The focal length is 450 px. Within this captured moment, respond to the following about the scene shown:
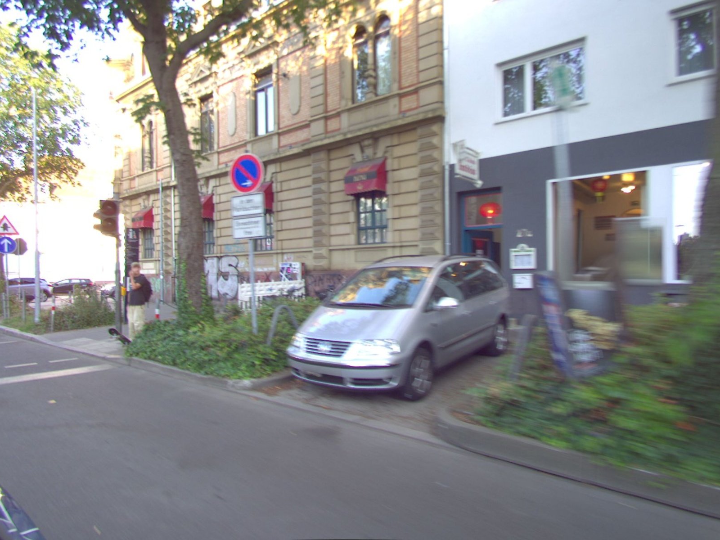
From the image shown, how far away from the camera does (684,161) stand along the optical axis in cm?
836

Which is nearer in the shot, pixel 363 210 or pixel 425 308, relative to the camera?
pixel 425 308

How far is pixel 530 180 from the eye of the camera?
1003 cm

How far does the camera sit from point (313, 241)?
13801mm

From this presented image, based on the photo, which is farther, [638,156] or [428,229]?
[428,229]

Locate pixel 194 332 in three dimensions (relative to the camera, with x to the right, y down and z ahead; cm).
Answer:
(-283, 105, 763)

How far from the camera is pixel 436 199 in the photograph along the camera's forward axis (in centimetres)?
1127

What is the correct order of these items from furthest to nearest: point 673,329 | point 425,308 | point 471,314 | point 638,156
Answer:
point 638,156
point 471,314
point 425,308
point 673,329

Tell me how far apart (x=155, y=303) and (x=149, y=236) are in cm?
1363

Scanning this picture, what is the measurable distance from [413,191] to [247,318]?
5.77m

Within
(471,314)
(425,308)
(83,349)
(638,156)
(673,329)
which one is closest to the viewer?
(673,329)

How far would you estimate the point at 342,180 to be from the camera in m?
13.3

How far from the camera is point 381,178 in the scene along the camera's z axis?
1210 centimetres

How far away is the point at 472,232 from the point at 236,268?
354 inches

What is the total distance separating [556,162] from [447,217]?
105 inches

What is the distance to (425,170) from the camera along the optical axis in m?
11.4

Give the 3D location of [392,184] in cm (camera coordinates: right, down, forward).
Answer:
(88, -223, 1212)

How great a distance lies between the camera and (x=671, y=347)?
12.6 feet

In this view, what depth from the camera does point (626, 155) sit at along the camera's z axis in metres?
8.93

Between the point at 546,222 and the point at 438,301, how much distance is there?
5329mm

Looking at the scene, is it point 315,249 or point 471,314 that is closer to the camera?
point 471,314

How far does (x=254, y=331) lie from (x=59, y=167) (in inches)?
789

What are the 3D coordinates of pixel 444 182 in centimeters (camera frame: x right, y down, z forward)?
(212, -215, 1130)
